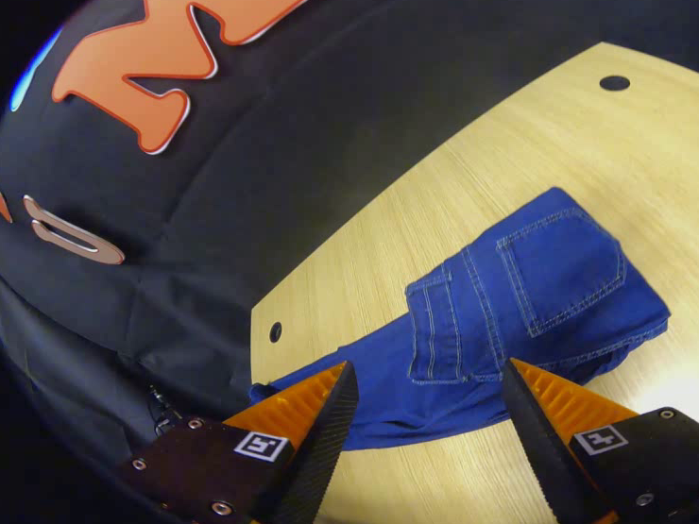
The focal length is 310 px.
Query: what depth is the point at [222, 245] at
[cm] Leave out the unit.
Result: 56.7
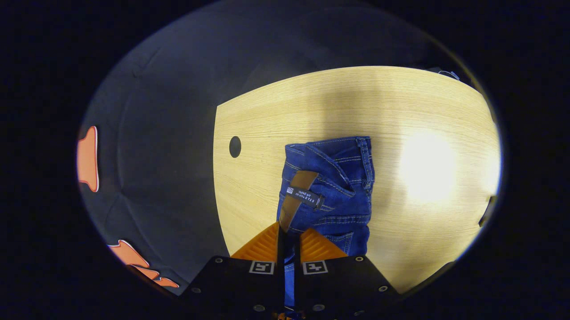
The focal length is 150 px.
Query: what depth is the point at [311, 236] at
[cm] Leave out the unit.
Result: 10.6
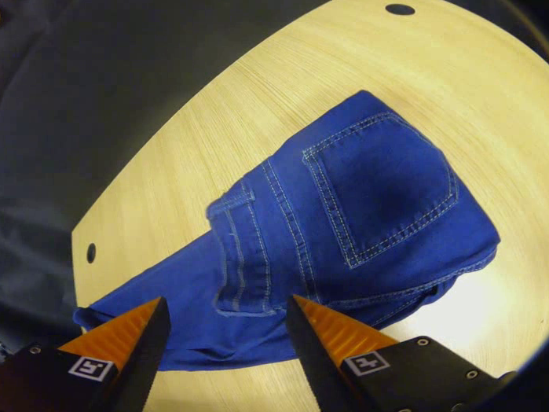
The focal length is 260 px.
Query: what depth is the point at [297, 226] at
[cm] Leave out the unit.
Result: 23.1
